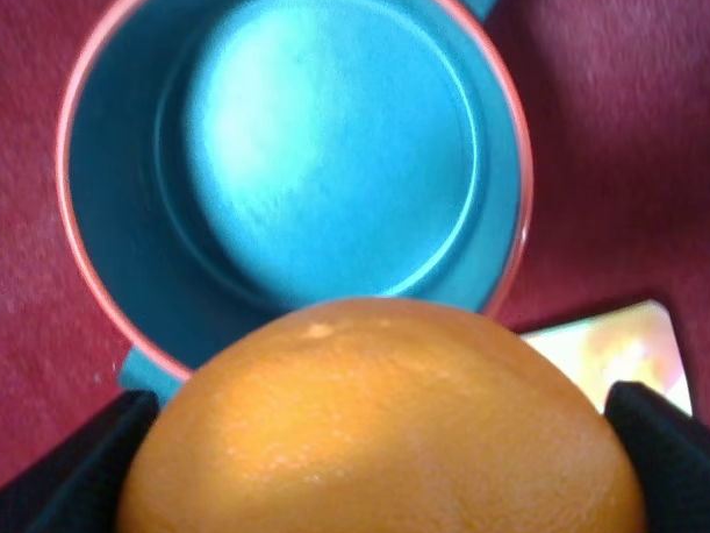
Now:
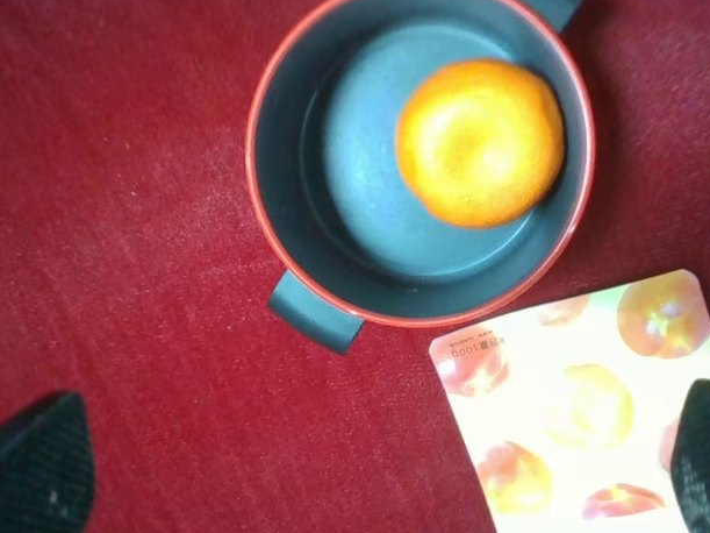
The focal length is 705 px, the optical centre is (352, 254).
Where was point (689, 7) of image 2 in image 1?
out of view
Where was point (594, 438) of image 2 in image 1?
hidden
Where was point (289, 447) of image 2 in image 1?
hidden
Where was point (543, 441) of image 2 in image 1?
hidden
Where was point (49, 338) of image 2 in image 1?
out of view
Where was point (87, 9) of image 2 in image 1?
out of view
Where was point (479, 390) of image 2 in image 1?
hidden
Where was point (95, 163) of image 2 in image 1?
out of view
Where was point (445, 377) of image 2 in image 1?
hidden
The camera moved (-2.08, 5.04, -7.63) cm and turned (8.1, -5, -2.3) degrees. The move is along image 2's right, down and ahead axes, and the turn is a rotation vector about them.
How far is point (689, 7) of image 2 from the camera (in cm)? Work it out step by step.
In image 1: out of view, so can't triangulate
Estimated depth ≈ 33.3 cm
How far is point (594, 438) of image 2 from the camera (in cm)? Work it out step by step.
In image 1: hidden, so can't triangulate
Estimated depth ≈ 35.4 cm
